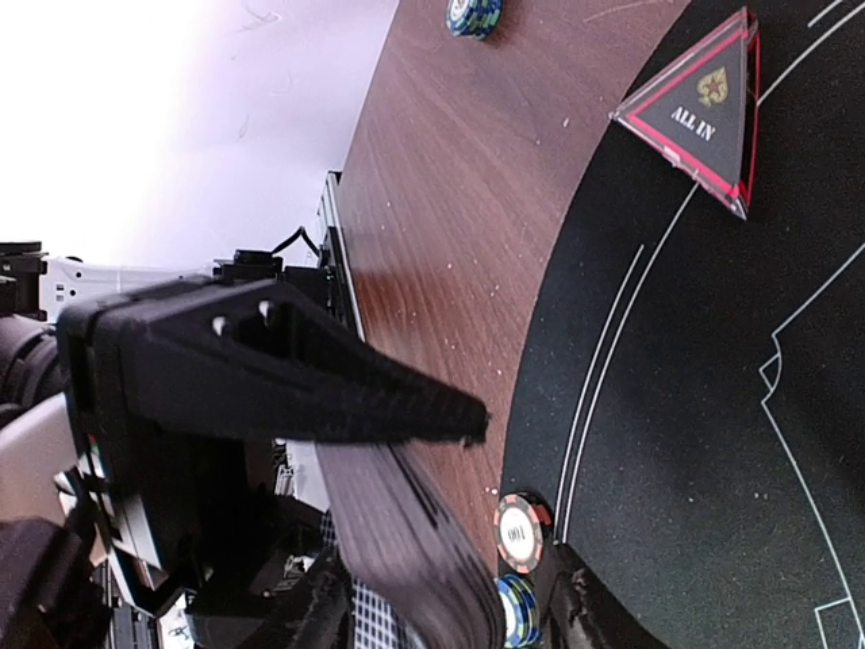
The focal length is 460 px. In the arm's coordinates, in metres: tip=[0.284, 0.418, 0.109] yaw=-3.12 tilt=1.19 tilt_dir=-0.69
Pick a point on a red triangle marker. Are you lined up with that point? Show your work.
Red triangle marker: at (695, 111)
Going straight down, the gripper lands at: (447, 566)
Error right in the picture ≈ 0.036 m
Error up in the picture ≈ 0.127 m
Picture right, in the arm's axes = (cos(yaw), sin(yaw)) = (cos(-3.12), sin(-3.12)) = (-1.000, -0.022)
Picture up, in the arm's axes = (-sin(yaw), cos(yaw)) = (0.022, -1.000)
Move = error right · picture right + error up · picture up = 0.036 · (-1.000, -0.022) + 0.127 · (0.022, -1.000) = (-0.033, -0.128) m
Goal = tip + move = (0.284, 0.418) + (-0.033, -0.128) = (0.251, 0.290) m
Distance to move = √((-0.033)² + (-0.128)²) = 0.132 m
Lined up (within 0.02 m)? 0.132 ≥ 0.02, so no
